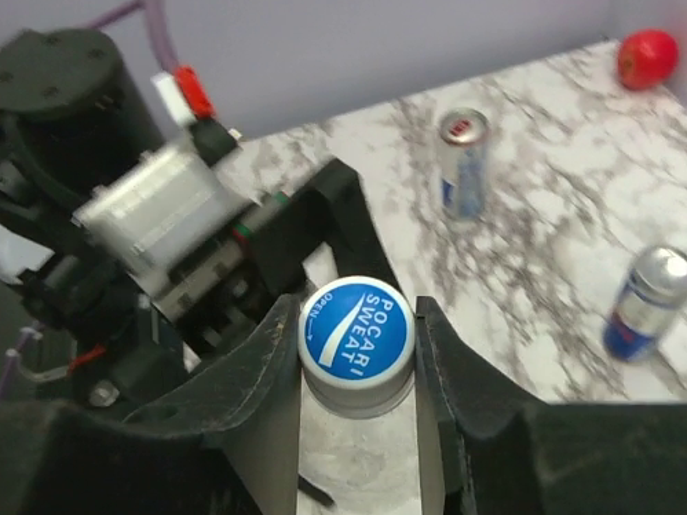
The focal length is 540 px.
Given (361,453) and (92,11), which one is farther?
(92,11)

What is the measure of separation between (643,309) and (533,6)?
1.771ft

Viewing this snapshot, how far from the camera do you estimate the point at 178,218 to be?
0.616ft

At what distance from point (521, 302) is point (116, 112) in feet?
1.500

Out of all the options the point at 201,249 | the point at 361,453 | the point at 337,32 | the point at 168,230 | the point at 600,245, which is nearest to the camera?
the point at 168,230

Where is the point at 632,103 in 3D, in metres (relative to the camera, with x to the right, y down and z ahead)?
(0.404, -0.214, 0.716)

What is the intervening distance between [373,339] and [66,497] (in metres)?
0.087

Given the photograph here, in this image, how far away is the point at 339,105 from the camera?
83.4 cm

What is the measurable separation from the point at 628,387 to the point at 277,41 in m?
0.599

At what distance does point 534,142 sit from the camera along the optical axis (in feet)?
2.309

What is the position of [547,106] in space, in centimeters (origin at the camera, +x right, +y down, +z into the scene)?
(28.9, -21.4, 74.0)

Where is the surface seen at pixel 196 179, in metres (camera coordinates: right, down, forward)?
(-0.050, -0.027, 0.188)

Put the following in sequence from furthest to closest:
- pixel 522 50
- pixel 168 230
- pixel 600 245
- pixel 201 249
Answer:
pixel 522 50 → pixel 600 245 → pixel 201 249 → pixel 168 230

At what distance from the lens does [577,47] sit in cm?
84.8

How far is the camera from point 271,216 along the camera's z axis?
24.3 cm

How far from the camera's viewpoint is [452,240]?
63.6cm

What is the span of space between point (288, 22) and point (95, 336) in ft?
1.492

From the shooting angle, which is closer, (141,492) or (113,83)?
(141,492)

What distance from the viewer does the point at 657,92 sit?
72.0 centimetres

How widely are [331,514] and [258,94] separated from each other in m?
0.564

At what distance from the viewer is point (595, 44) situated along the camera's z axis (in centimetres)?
84.8

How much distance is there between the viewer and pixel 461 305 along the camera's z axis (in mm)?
585

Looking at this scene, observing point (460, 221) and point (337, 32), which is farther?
point (337, 32)
